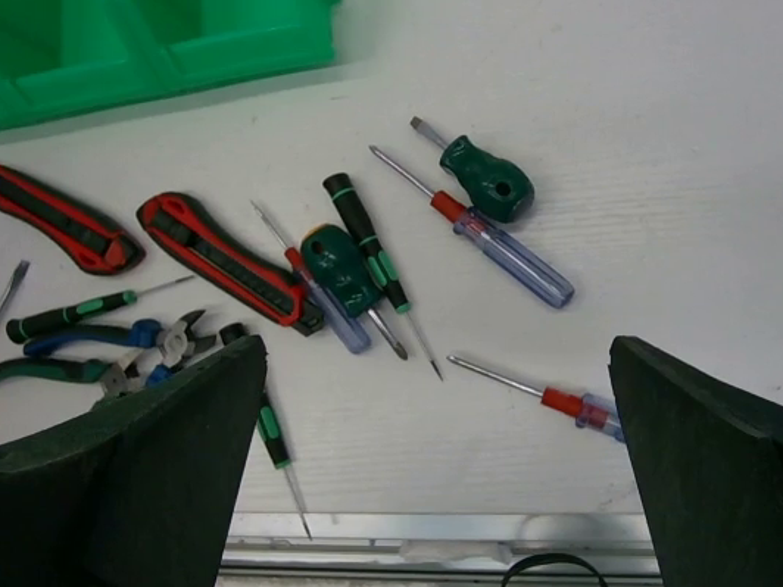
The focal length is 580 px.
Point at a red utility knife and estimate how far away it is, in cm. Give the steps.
Location: (99, 244)
Opposite edges: (43, 233), (70, 196)
Apparent size = sqrt((70 - 43)**2 + (233 - 196)**2) = 46 px
Actual size ~ 3.3 cm
Depth = focal length * actual size / apparent size = 580 * 3.3 / 46 = 41.6 cm
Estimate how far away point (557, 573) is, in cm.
32.9
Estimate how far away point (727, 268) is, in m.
0.329
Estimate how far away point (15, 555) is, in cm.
6.3
